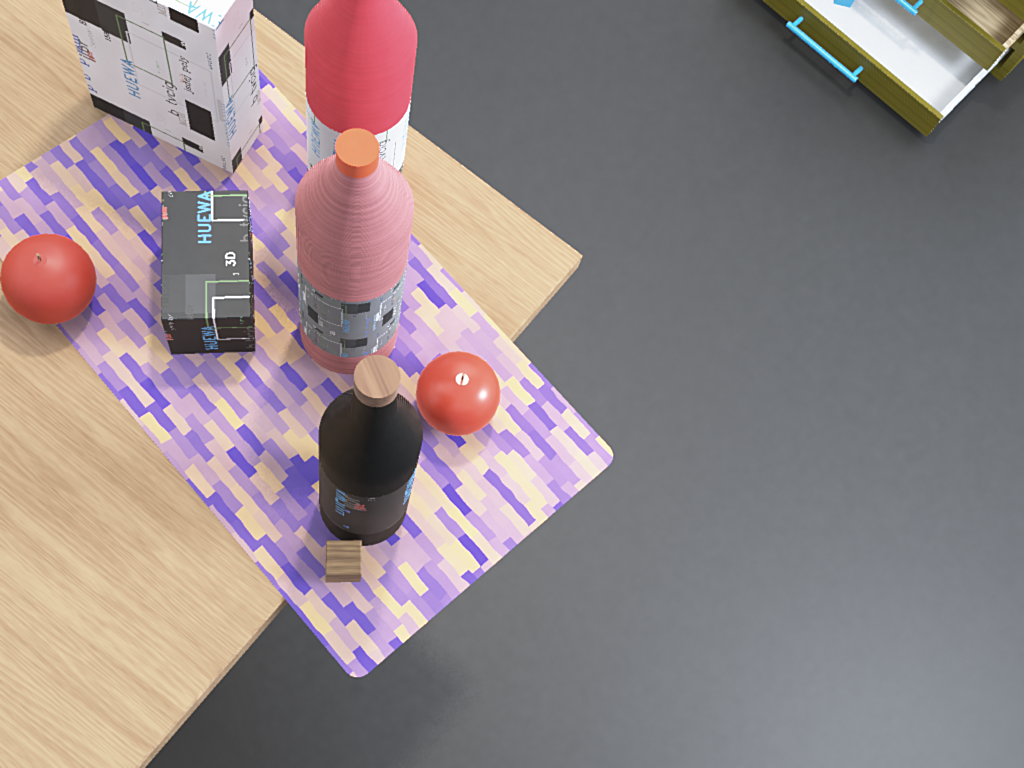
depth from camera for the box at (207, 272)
roughly 1.056 m

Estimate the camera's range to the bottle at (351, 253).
roughly 0.904 m

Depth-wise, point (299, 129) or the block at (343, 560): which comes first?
the block at (343, 560)

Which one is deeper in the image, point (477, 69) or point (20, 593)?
point (477, 69)

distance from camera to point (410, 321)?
roughly 1.148 m

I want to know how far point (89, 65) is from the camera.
roughly 1.115 m

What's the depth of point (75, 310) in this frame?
roughly 1.068 m

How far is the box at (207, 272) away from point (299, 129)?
roughly 0.219 m

